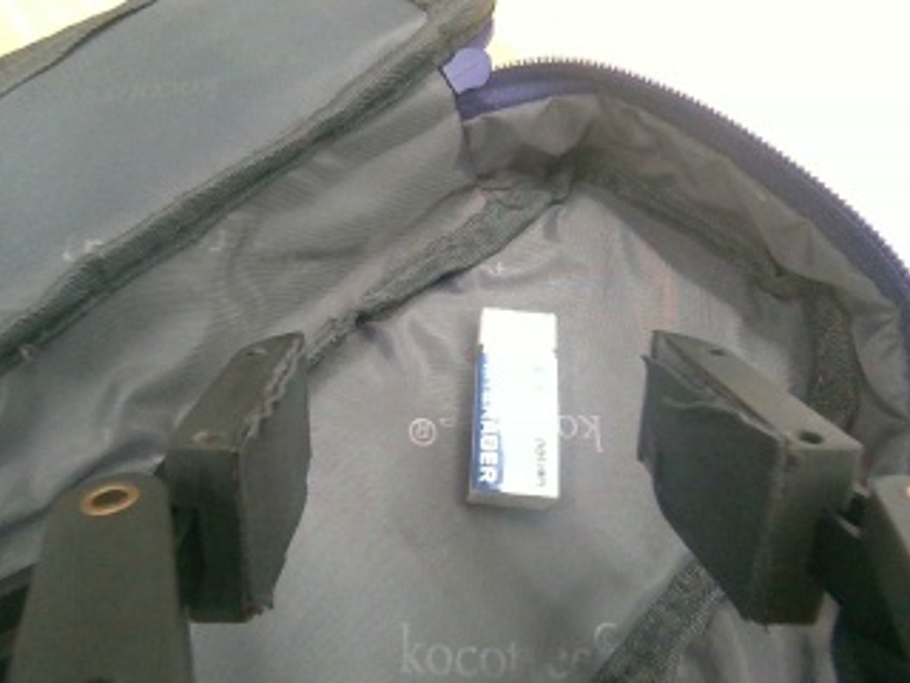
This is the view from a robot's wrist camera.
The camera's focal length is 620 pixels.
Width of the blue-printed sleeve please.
1.8 cm.
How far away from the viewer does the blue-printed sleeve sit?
13.3 cm.
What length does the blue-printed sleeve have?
4.4 cm.
